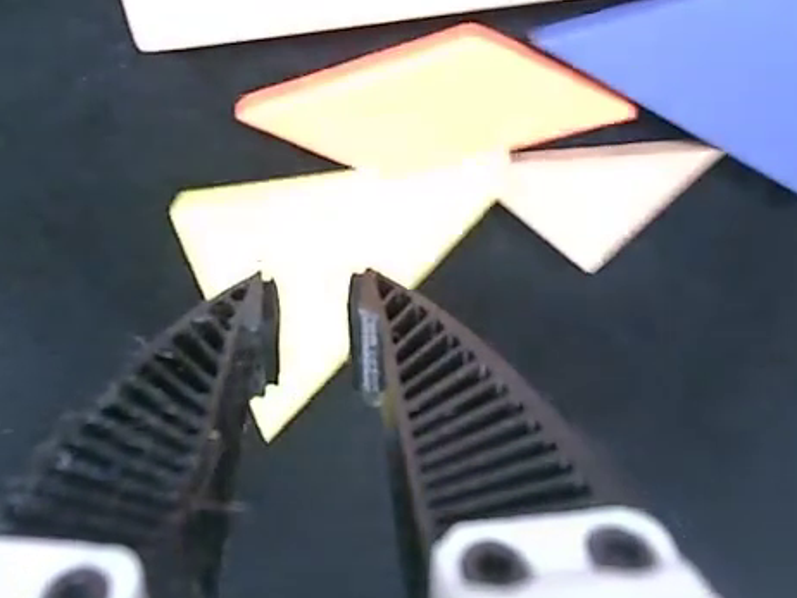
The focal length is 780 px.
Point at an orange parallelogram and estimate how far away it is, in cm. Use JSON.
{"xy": [437, 105], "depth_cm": 15.7}
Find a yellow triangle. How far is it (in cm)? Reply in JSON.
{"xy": [335, 235], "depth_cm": 17.4}
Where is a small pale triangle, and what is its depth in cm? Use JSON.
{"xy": [601, 188], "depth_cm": 16.6}
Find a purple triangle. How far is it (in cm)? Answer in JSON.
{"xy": [730, 71], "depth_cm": 15.1}
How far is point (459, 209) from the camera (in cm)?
16.9
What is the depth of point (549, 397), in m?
0.199
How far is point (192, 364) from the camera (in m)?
0.107
